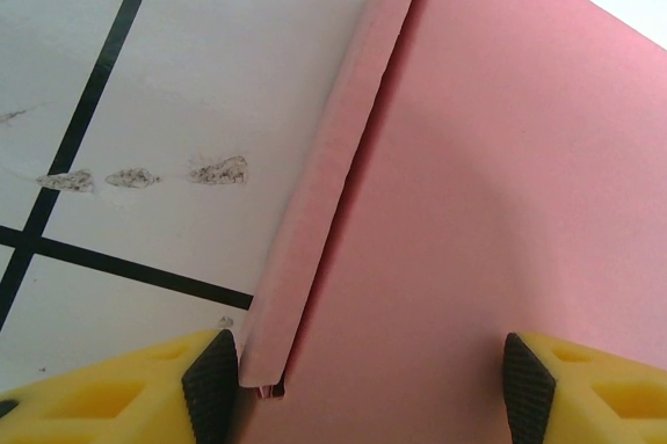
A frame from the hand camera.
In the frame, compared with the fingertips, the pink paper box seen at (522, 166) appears higher.
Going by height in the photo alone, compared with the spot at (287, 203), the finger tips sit lower.
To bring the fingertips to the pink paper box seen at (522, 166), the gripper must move 3.3 cm to the right, 3.2 cm up and 2.1 cm forward.
